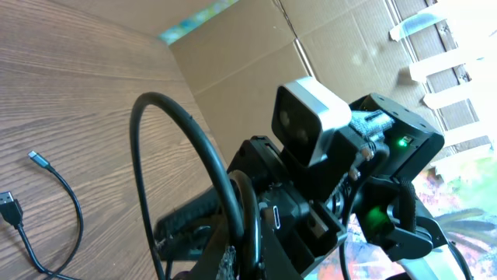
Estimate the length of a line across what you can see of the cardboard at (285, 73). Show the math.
Physical size ≈ 85.4 cm
Edges: (190, 87), (443, 50)
Apparent size = √((443 − 190)² + (87 − 50)²) = 256 px
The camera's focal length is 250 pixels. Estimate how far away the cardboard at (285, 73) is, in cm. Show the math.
Depth = focal length × physical size / apparent size = 250 × 85.4 / 256 = 83.4 cm
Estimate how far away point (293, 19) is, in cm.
85.3
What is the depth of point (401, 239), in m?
0.23
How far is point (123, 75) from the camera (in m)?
0.63
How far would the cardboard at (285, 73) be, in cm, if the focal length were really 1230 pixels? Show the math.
Depth = focal length × physical size / apparent size = 1230 × 85.4 / 256 = 410.3 cm
